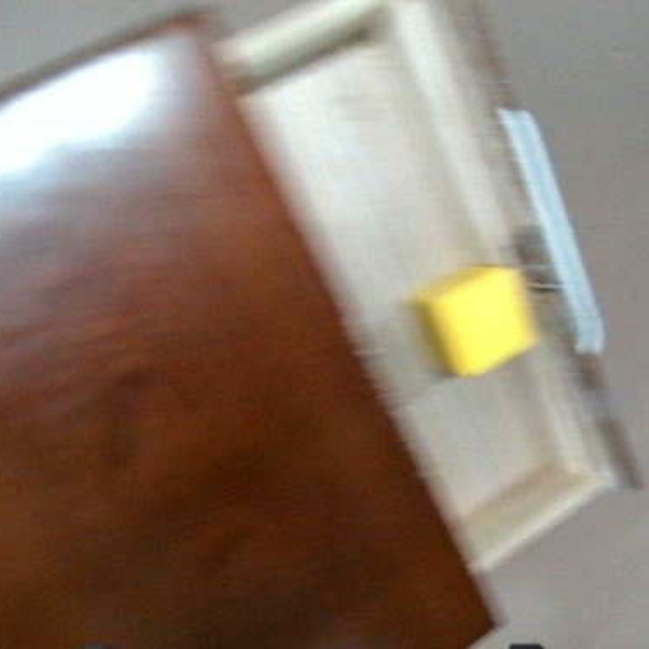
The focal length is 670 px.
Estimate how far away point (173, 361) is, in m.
0.294
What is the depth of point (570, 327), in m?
0.396
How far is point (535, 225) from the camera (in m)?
0.374
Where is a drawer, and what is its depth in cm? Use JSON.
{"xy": [382, 156], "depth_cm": 40.0}
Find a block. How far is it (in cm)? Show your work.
Pixel: (475, 320)
Endpoints: (426, 344), (526, 294)
Size in the image = √((526 − 426)² + (344 − 294)²) = 112 px
Real size ≈ 7.1 cm
Depth = focal length × real size / size in the image = 670 × 7.1 / 112 = 42.5 cm
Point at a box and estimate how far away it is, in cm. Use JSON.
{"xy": [88, 397], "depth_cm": 28.5}
